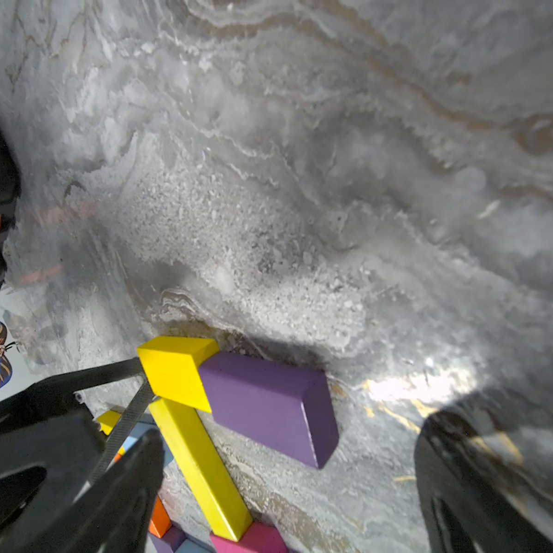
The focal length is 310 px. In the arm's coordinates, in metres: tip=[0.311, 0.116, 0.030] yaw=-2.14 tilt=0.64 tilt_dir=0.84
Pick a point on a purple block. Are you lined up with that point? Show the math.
Purple block: at (267, 398)
Spot straight below the gripper: (322, 413)
Offset right in the picture ≈ -0.020 m
Offset up in the picture ≈ -0.001 m
Picture right, in the arm's axes = (cos(yaw), sin(yaw)) = (cos(-2.14), sin(-2.14)) = (-0.539, -0.842)
Picture up, in the arm's axes = (-sin(yaw), cos(yaw)) = (0.842, -0.539)
Move = offset right × picture right + offset up × picture up = -0.020 × (-0.539, -0.842) + (-0.001) × (0.842, -0.539) = (0.010, 0.017) m
Target = tip + move = (0.311, 0.116) + (0.010, 0.017) = (0.321, 0.133) m
Distance to move = √(0.010² + 0.017²) = 0.01972 m
Lined up (within 0.02 m)? 0.01972 < 0.02, so yes
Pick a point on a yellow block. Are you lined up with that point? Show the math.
Yellow block: at (179, 423)
Spot straight below the gripper: (322, 413)
Offset right in the picture ≈ -0.092 m
Offset up in the picture ≈ -0.060 m
Picture right, in the arm's axes = (cos(yaw), sin(yaw)) = (cos(-2.14), sin(-2.14)) = (-0.539, -0.842)
Picture up, in the arm's axes = (-sin(yaw), cos(yaw)) = (0.842, -0.539)
Move = offset right × picture right + offset up × picture up = -0.092 × (-0.539, -0.842) + (-0.060) × (0.842, -0.539) = (-0.001, 0.110) m
Target = tip + move = (0.311, 0.116) + (-0.001, 0.110) = (0.310, 0.226) m
Distance to move = √((-0.001)² + 0.110²) = 0.110 m
Lined up (within 0.02 m)? 0.110 ≥ 0.02, so no
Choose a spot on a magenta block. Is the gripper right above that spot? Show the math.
Magenta block: at (258, 532)
Spot straight below the gripper: (322, 413)
Offset right in the picture ≈ -0.044 m
Offset up in the picture ≈ -0.117 m
Picture right, in the arm's axes = (cos(yaw), sin(yaw)) = (cos(-2.14), sin(-2.14)) = (-0.539, -0.842)
Picture up, in the arm's axes = (-sin(yaw), cos(yaw)) = (0.842, -0.539)
Move = offset right × picture right + offset up × picture up = -0.044 × (-0.539, -0.842) + (-0.117) × (0.842, -0.539) = (-0.075, 0.100) m
Target = tip + move = (0.311, 0.116) + (-0.075, 0.100) = (0.236, 0.216) m
Distance to move = √((-0.075)² + 0.100²) = 0.125 m
Lined up (within 0.02 m)? 0.125 ≥ 0.02, so no
